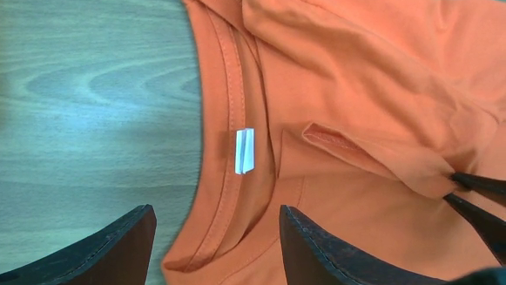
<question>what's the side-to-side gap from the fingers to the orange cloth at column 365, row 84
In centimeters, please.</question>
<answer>right: 10.1</answer>
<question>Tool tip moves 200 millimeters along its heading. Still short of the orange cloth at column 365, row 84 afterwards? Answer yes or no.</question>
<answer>No</answer>
